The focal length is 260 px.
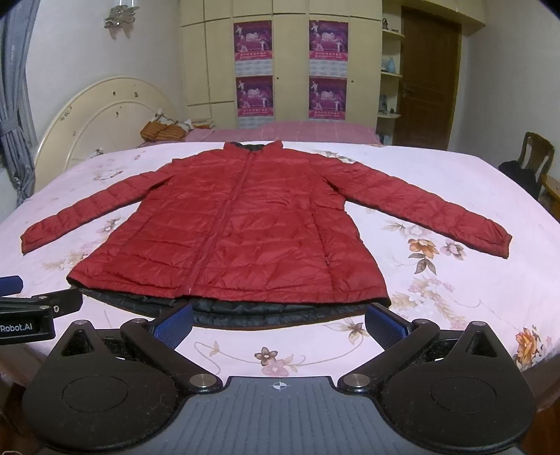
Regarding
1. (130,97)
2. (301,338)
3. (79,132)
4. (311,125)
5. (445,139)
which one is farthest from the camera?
(445,139)

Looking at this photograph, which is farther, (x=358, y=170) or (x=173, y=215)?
(x=358, y=170)

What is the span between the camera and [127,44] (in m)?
1.288

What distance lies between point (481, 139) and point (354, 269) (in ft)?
10.310

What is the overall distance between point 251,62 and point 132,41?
1152 millimetres

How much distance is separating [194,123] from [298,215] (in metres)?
2.563

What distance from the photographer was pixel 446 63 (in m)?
2.096

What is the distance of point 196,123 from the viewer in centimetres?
246.0

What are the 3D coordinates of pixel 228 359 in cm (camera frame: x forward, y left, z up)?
(22.1, 5.1, -10.8)

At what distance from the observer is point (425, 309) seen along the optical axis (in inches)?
10.20

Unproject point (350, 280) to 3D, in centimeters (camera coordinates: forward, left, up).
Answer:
(28.0, -7.3, -4.2)

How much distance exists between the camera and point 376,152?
60.7 centimetres

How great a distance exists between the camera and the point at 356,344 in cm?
23.3

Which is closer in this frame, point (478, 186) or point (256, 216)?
point (256, 216)

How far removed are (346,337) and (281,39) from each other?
2572 millimetres

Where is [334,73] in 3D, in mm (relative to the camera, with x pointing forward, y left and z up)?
(2084, -470, 1583)

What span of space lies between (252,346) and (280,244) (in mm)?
141

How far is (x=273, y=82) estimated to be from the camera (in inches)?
86.15

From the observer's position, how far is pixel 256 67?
209.3 cm

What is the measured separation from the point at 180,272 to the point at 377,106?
259.8 centimetres

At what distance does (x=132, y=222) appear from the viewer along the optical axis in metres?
0.395

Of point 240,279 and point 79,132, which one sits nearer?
point 240,279

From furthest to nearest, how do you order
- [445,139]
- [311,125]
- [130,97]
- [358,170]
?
[445,139]
[311,125]
[130,97]
[358,170]
